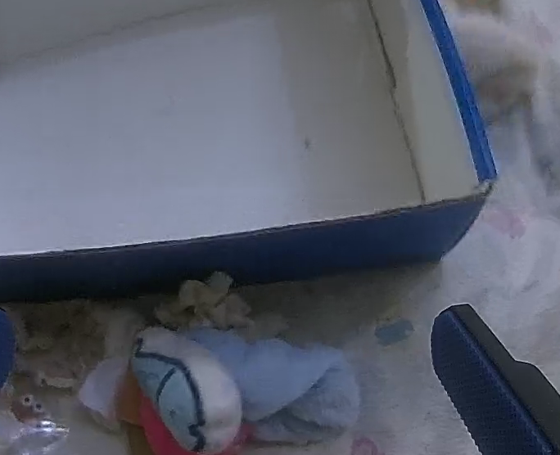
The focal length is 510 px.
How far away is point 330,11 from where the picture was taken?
335 mm

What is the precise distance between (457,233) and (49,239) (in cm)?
25.2

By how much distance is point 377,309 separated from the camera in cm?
26.7

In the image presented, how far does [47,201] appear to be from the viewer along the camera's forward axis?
12.76 inches

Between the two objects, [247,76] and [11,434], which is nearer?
[11,434]

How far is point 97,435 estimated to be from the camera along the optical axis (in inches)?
9.82

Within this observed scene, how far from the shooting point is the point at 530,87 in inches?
11.47

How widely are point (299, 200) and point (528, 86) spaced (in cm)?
16.7

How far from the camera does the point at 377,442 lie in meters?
0.23

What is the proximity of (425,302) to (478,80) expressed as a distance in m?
0.14

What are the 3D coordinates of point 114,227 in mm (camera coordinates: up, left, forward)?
(-2, 105, 308)

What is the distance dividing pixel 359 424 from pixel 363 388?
1.9cm

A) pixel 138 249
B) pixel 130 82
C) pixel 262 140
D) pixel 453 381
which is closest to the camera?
pixel 453 381

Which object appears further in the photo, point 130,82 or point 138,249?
point 130,82

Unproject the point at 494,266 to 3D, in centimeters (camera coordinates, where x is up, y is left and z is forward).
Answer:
(-2.4, -12.0, 26.4)

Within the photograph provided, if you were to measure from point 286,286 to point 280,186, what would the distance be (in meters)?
0.06

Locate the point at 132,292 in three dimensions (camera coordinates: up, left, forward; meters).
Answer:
(-0.036, 0.078, 0.261)

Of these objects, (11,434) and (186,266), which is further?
(11,434)

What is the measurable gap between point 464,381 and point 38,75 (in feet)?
1.28

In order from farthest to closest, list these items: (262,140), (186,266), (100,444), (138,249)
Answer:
(262,140) → (100,444) → (186,266) → (138,249)

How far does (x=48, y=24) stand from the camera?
34.8 cm

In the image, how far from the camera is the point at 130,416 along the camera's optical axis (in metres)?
0.24

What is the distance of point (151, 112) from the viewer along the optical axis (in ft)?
1.09
